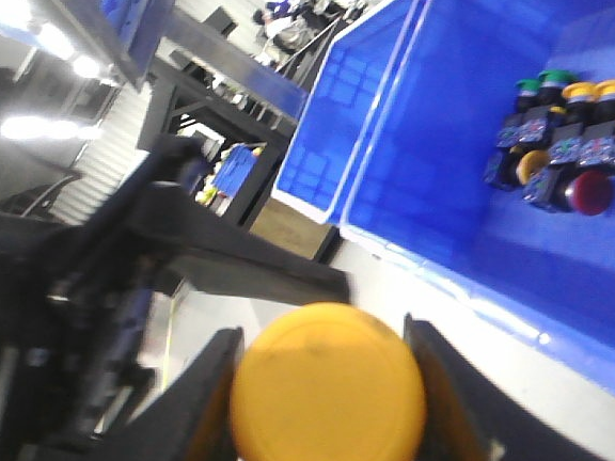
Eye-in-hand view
Q1. Looking at this photo, what's the depth of the surface at 341,206? Roughly is fine.
A1. 627 mm

Q2. How far apart, point to point, are the surface at 222,70 and the surface at 341,206? Roughly is fine.
A2. 483 mm

Q3. Which of these is closer to the viewer: the surface at 29,319 or the surface at 365,361?
A3. the surface at 365,361

Q4. Distance from the surface at 29,319 to the surface at 365,361? Roughly is fine.
A4. 109 mm

Q5. Is the camera more than 300 mm away from the surface at 50,368? (Y/N)
A5. N

